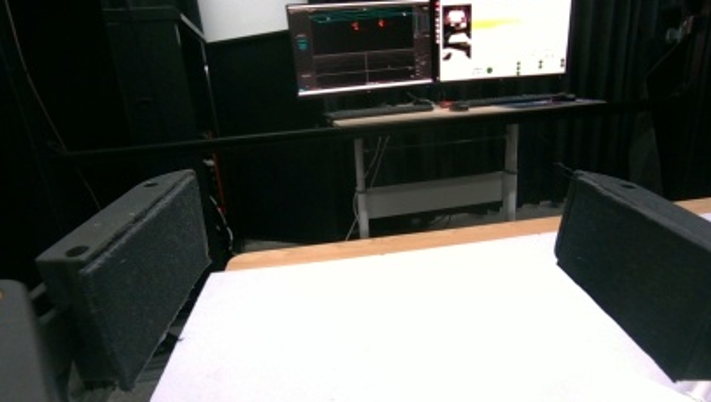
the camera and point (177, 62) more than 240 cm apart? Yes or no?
no
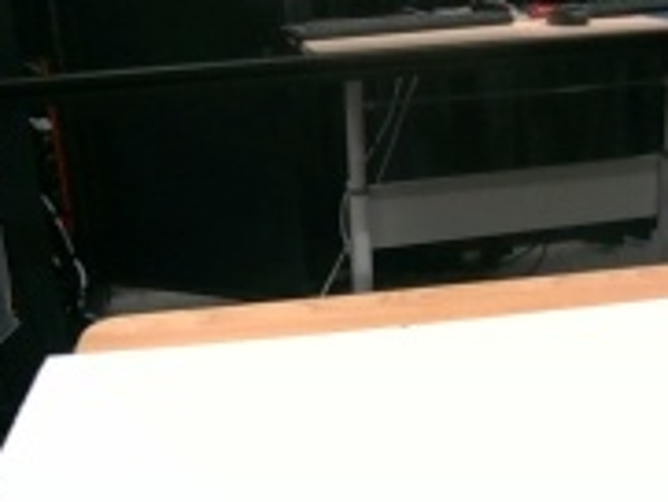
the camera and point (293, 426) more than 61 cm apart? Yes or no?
no
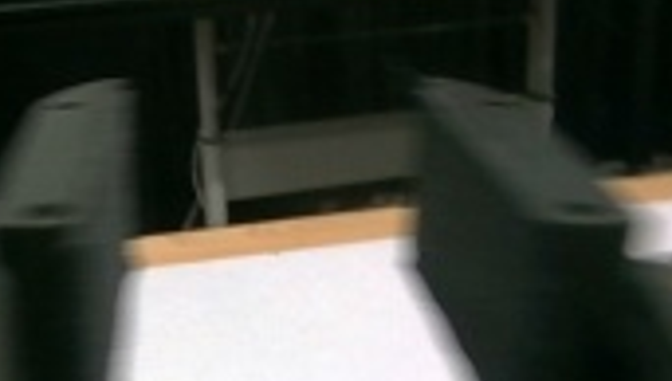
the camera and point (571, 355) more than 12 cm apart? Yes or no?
no
